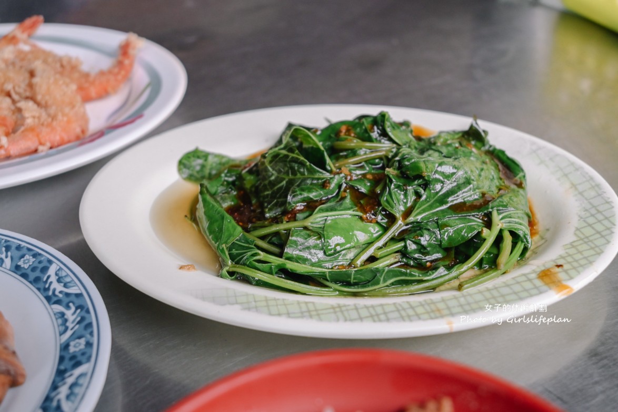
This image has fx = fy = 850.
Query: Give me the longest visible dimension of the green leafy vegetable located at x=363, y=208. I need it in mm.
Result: 152
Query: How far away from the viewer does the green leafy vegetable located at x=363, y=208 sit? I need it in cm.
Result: 39.5
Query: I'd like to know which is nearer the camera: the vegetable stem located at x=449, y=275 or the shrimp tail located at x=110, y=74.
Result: vegetable stem
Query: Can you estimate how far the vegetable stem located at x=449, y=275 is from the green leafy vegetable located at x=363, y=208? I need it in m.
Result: 0.052
